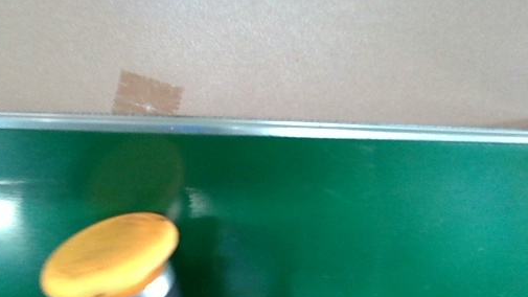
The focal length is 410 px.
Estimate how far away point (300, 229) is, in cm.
13.5
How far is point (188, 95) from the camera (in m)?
0.188
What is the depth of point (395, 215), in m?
0.131
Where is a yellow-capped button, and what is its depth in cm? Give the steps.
Position in the image: (108, 261)
Opposite edges: (45, 294), (176, 228)
Size in pixels = sqrt((176 - 45)**2 + (294 - 228)**2) = 147 px
True size ~ 4.2 cm
Distance = focal length * true size / size in pixels = 410 * 4.2 / 147 = 11.7 cm
